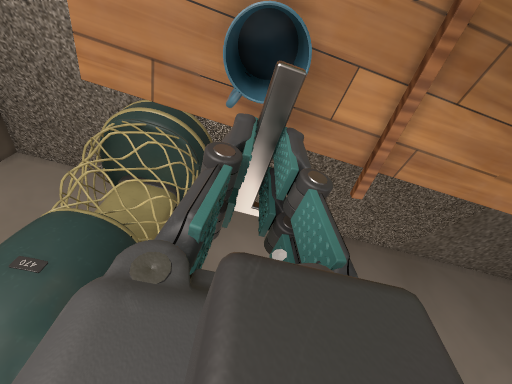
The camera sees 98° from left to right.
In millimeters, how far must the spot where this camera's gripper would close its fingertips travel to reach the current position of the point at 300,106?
301

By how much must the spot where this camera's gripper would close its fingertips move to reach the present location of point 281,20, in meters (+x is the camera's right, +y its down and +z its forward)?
(0.035, -0.228, 0.178)

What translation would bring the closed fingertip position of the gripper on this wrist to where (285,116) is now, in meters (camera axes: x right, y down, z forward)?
(0.015, -0.029, -0.012)

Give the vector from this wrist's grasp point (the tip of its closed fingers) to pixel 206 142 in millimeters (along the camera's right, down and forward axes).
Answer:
(-254, -240, 1006)

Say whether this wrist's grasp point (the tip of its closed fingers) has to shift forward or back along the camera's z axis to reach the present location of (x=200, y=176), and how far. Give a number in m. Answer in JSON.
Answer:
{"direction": "back", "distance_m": 0.051}

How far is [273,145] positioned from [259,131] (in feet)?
0.040

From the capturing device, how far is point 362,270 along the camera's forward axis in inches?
58.34

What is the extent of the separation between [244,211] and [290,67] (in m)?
0.101

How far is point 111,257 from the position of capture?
60.6 centimetres

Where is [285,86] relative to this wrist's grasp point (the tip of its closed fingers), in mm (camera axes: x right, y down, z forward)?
(14, -41, -22)

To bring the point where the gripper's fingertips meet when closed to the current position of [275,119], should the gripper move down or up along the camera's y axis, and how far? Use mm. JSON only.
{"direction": "up", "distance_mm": 28}

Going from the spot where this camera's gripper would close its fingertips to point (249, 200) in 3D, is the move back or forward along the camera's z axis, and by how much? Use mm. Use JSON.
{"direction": "forward", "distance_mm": 28}

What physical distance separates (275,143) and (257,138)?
0.037ft

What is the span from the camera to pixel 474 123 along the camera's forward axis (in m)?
0.395

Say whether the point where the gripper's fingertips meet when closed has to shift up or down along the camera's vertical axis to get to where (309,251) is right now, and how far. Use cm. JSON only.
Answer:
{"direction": "down", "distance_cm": 3.4}

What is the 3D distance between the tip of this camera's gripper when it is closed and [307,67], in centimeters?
18.7

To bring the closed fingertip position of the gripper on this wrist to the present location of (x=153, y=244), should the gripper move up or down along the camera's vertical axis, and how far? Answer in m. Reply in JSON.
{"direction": "down", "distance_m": 0.025}

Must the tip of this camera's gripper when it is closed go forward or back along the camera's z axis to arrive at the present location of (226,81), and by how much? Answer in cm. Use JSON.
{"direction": "forward", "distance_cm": 23.7}

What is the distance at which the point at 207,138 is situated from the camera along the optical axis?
116.5cm

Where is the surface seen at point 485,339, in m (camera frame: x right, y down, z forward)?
(1.401, 0.900, 1.365)
